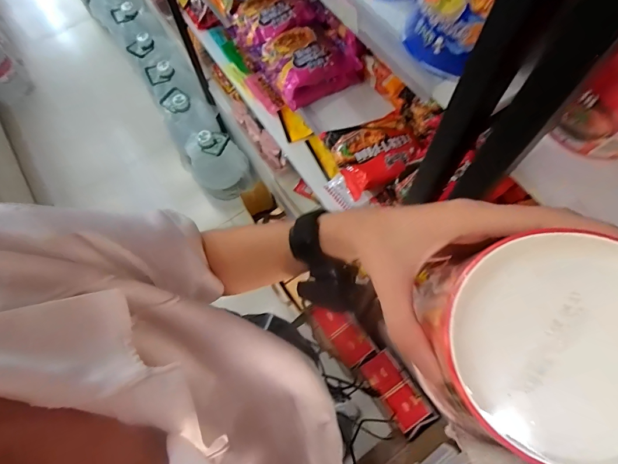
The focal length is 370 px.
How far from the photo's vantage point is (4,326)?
199mm

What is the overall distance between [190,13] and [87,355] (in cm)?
146.8

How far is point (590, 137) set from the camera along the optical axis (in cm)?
32.2

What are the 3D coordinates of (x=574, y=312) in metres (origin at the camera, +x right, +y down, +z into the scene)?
(0.124, 0.038, 0.172)

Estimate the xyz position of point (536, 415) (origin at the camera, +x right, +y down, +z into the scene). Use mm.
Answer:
(103, 83, 167)

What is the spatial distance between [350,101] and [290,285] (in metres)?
0.784

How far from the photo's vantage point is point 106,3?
2.135 m

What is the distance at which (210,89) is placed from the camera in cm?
166.6

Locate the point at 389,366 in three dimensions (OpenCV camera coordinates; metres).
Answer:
(0.279, 0.470, 1.284)

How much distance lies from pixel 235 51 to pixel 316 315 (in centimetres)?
95.6

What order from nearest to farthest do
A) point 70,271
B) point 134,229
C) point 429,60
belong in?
1. point 70,271
2. point 134,229
3. point 429,60

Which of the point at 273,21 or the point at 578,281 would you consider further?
the point at 273,21

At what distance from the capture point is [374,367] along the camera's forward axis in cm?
129.5

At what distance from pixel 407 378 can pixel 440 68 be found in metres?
1.117

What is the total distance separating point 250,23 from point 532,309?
2.615 ft

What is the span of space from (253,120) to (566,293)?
4.293ft

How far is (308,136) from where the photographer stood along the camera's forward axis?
1.092 metres

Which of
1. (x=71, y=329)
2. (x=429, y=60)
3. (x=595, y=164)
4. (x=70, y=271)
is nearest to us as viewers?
(x=71, y=329)

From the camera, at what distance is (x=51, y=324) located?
212 millimetres

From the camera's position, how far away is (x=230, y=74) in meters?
1.297

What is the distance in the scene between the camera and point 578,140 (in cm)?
33.4

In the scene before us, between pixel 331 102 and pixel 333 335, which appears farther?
pixel 333 335

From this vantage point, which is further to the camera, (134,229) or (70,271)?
(134,229)
